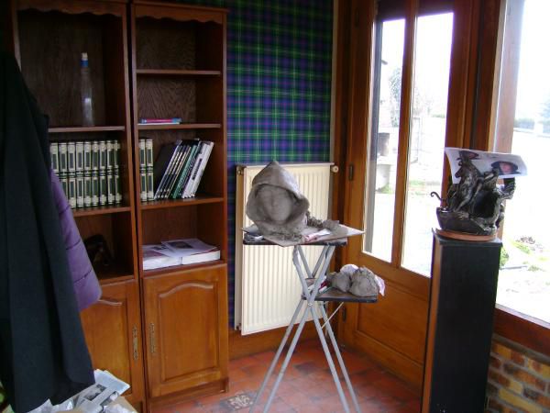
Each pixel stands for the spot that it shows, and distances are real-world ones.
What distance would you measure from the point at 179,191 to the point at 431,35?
5.03 feet

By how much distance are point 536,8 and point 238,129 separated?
1615 millimetres

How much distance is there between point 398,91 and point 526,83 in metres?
0.77

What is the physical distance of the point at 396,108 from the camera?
2.96m

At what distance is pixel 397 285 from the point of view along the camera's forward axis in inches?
119

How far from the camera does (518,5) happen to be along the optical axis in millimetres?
2293

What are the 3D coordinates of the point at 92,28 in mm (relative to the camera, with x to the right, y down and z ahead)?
(-909, -882, 2582)

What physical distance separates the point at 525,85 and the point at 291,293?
176 cm

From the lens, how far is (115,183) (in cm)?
253

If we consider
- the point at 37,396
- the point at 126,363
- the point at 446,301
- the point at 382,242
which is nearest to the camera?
the point at 37,396

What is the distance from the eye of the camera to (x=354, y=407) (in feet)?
9.12

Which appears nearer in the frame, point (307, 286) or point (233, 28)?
point (307, 286)

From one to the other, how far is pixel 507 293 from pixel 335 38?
182 centimetres

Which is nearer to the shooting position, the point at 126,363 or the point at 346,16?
the point at 126,363

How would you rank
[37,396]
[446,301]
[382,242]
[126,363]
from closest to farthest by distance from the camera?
[37,396]
[446,301]
[126,363]
[382,242]

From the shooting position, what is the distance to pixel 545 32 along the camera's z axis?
221 centimetres

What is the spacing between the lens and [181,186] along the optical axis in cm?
270

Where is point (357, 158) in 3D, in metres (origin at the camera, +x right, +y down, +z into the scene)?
(0.51, -0.30, 3.24)

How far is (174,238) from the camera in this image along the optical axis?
2963 mm

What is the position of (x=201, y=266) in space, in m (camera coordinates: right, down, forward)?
(-0.38, 0.31, 2.71)

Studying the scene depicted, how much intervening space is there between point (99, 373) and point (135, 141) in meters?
1.10

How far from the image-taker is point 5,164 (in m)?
1.52

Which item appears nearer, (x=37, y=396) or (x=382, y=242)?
(x=37, y=396)
